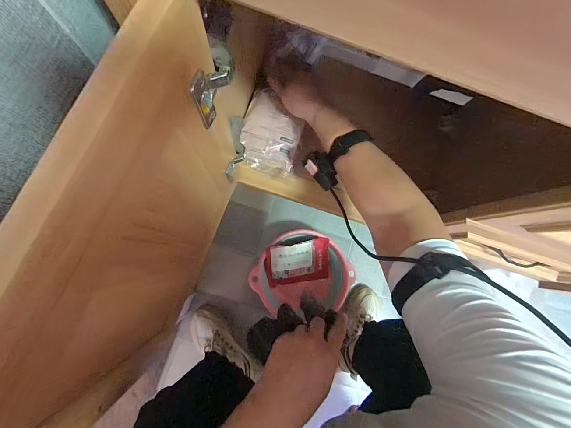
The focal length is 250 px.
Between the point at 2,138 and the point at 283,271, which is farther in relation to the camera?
the point at 283,271

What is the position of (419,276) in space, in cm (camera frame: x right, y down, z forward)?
(14.1, 6.5, 25.8)

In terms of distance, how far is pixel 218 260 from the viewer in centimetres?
79.5

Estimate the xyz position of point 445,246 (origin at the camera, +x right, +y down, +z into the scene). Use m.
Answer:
(0.180, 0.036, 0.276)

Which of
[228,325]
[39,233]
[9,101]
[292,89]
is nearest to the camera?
[39,233]

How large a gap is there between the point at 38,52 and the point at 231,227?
693 mm

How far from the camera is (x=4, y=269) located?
0.106 metres

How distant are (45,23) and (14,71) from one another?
0.036m

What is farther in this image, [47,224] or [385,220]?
[385,220]

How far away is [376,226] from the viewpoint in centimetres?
34.5

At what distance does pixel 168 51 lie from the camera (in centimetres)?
14.7

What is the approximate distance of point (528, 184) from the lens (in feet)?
0.888

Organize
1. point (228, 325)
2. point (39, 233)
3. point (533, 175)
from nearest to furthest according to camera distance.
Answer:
1. point (39, 233)
2. point (533, 175)
3. point (228, 325)

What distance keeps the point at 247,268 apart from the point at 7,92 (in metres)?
0.728

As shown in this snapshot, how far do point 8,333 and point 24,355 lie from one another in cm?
2.5

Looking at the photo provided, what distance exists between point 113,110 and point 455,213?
16.04 inches

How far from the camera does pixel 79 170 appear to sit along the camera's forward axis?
11.9 centimetres

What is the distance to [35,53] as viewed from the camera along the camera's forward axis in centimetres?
14.3

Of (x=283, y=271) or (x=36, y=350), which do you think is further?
(x=283, y=271)

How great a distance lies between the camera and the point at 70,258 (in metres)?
0.135

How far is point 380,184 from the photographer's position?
0.332m

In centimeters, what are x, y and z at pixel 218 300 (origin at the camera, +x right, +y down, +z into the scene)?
(-21.0, 27.4, 77.4)

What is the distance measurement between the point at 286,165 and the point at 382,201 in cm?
20.9
